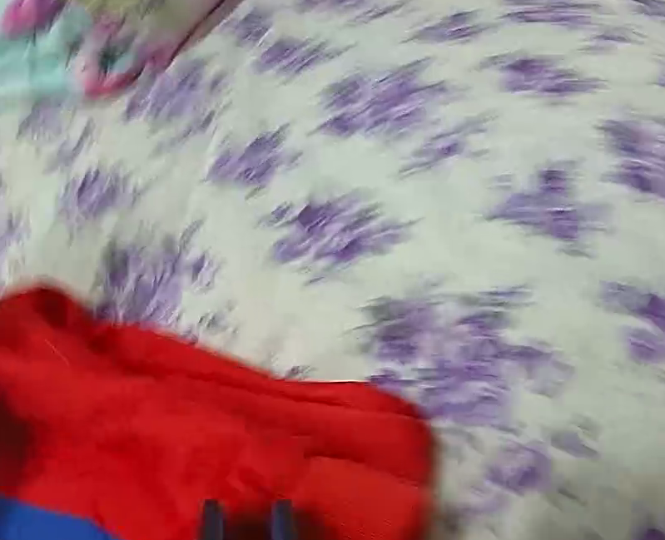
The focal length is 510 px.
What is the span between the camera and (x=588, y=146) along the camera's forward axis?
23.0 cm

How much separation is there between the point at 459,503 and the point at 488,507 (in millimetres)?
10

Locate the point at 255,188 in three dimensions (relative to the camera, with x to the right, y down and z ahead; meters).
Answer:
(-0.040, -0.044, 0.268)

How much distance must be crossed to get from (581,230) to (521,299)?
47 millimetres

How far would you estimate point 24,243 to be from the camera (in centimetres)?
29.4

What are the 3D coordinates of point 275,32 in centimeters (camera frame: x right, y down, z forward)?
(-3.5, -18.1, 35.6)

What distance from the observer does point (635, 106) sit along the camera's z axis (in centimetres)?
23.9

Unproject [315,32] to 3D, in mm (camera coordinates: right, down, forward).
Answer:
(-5, -174, 345)

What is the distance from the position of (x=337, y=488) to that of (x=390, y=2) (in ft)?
1.13

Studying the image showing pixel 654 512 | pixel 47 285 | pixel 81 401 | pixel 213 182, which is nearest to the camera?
pixel 654 512

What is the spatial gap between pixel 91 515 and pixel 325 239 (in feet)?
0.51

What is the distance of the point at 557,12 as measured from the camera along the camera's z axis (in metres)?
0.30

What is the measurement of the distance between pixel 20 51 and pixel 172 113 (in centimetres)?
19.9

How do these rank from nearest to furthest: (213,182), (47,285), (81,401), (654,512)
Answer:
1. (654,512)
2. (81,401)
3. (47,285)
4. (213,182)

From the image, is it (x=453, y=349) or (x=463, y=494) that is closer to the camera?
(x=463, y=494)

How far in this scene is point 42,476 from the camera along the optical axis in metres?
0.18

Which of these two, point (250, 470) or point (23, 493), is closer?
point (250, 470)

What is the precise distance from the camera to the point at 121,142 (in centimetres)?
31.5

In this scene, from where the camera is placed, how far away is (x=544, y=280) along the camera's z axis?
0.20 m

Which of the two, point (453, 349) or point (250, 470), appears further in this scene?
point (453, 349)

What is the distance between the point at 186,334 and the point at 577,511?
0.18m

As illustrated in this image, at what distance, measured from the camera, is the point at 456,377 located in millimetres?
185

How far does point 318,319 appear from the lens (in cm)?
21.4
